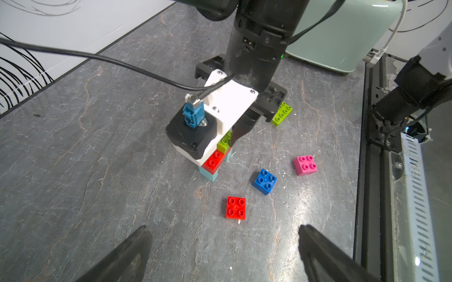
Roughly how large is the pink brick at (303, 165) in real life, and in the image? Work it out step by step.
Real size: about 3.8 cm
Edge pixels: (295, 168), (314, 162)
Apparent size = sqrt((314 - 295)^2 + (168 - 162)^2) = 20 px
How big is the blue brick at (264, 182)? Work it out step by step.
Real size: about 3.6 cm
Edge pixels: (259, 190), (271, 174)
Apparent size = sqrt((271 - 259)^2 + (190 - 174)^2) = 20 px
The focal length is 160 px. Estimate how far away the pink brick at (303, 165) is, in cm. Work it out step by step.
Distance from the camera = focal length * real size / apparent size = 160 * 3.8 / 20 = 30.4 cm
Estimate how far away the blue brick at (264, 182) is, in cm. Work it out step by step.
Distance from the camera = focal length * real size / apparent size = 160 * 3.6 / 20 = 28.8 cm
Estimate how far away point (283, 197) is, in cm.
29.5
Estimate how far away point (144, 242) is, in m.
0.09
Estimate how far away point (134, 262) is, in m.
0.08
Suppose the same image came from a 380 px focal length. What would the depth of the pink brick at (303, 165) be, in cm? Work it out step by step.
Distance from the camera = focal length * real size / apparent size = 380 * 3.8 / 20 = 72.2 cm
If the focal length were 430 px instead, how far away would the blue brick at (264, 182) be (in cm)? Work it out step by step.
Distance from the camera = focal length * real size / apparent size = 430 * 3.6 / 20 = 77.4 cm
